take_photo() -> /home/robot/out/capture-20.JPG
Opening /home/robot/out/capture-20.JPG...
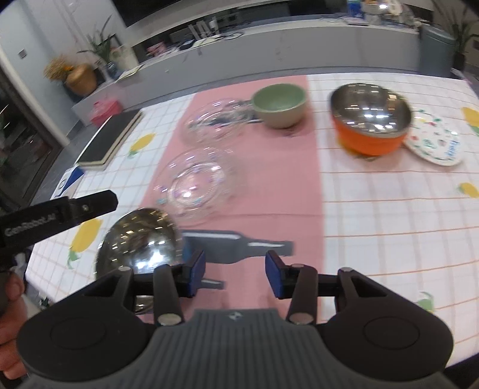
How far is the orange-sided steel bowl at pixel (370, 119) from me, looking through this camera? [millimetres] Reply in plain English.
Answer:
The distance from the camera to the orange-sided steel bowl at pixel (370, 119) is 279 mm.
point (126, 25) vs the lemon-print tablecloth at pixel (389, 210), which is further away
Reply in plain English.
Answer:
Between point (126, 25) and the lemon-print tablecloth at pixel (389, 210), the object deeper in the scene is point (126, 25).
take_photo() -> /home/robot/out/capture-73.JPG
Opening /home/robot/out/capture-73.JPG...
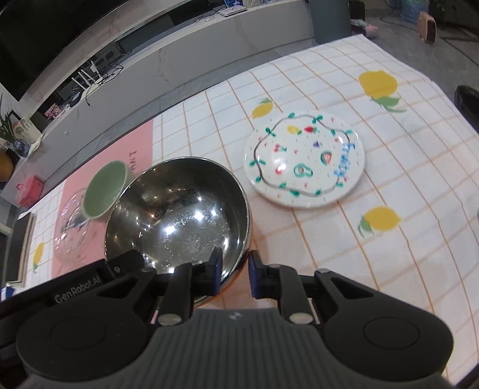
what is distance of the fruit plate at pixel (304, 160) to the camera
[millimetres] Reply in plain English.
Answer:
In camera coordinates, the fruit plate at pixel (304, 160) has a depth of 256 mm.
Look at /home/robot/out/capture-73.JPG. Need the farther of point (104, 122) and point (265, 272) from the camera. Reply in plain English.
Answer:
Given point (104, 122) and point (265, 272), the farther one from the lens is point (104, 122).
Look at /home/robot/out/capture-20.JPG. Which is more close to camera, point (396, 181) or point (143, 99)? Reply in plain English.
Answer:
Between point (396, 181) and point (143, 99), the one that comes first in depth is point (396, 181).
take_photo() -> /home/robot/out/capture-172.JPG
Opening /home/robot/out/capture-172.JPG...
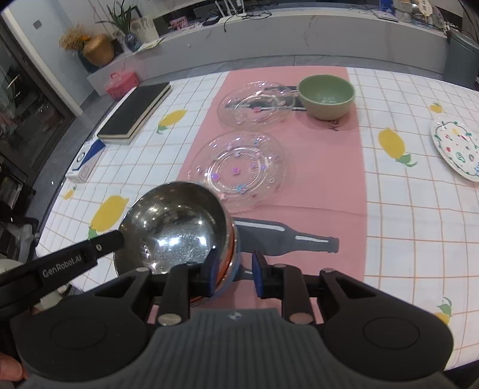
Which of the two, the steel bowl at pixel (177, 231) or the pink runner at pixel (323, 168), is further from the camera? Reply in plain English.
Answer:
Between the steel bowl at pixel (177, 231) and the pink runner at pixel (323, 168), the one lying at greater depth is the pink runner.
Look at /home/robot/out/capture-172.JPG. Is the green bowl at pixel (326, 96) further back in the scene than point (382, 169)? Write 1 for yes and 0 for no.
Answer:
1
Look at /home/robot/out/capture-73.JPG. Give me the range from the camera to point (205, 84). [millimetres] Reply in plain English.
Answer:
From where the picture was taken, point (205, 84) is about 1206 mm away.
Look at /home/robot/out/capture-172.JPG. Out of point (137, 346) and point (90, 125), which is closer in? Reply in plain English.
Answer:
For point (137, 346) versus point (90, 125), closer to the camera is point (137, 346).
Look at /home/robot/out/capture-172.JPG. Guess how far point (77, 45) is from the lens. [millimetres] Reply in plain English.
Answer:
In camera coordinates, point (77, 45) has a depth of 1386 mm.
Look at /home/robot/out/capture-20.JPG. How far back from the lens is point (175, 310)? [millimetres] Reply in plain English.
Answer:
The estimated depth of point (175, 310) from the camera is 61 mm.
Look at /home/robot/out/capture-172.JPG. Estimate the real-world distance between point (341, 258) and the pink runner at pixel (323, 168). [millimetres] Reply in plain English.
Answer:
The pink runner at pixel (323, 168) lies at a distance from point (341, 258) of about 134 mm.
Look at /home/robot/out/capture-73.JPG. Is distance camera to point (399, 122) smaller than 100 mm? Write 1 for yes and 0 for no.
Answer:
0
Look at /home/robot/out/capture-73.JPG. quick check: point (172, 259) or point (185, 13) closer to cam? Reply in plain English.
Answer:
Point (172, 259) and point (185, 13) differ in depth, and the closer of them is point (172, 259).
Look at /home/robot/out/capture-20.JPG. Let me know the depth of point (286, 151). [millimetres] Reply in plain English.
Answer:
Point (286, 151) sits 343 mm from the camera.
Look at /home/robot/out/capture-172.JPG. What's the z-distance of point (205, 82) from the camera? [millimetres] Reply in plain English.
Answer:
The distance between the camera and point (205, 82) comes out to 529 mm.
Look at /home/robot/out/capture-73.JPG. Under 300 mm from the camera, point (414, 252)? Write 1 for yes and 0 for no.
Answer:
1
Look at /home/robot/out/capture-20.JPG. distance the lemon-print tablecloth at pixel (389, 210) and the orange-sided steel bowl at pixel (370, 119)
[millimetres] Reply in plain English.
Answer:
A string stretched from the lemon-print tablecloth at pixel (389, 210) to the orange-sided steel bowl at pixel (370, 119) would measure 140 mm.
